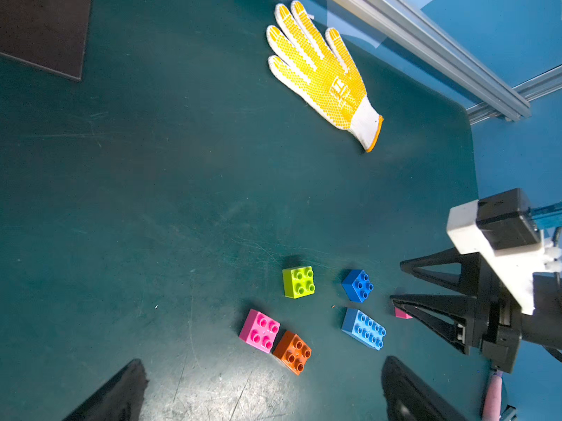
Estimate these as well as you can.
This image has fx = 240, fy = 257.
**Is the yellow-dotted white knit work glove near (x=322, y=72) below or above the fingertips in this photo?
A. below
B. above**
B

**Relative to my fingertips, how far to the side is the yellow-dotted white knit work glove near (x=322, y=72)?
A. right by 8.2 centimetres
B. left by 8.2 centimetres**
A

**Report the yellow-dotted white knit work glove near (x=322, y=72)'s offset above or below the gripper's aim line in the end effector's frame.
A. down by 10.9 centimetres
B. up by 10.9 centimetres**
B

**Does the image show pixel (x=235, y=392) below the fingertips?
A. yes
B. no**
A

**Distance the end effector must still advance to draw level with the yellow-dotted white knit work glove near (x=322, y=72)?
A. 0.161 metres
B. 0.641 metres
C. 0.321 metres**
C

